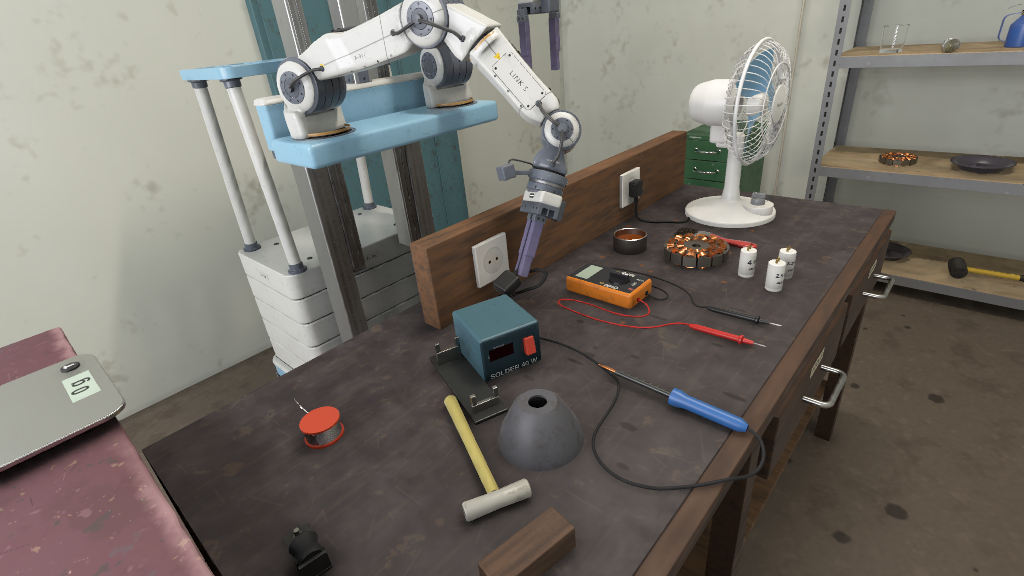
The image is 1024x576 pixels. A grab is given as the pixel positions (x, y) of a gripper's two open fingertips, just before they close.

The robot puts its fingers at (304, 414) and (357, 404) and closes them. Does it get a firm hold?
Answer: No

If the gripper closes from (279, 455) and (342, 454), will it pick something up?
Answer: No

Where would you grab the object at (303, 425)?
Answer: [[296, 442], [349, 421]]

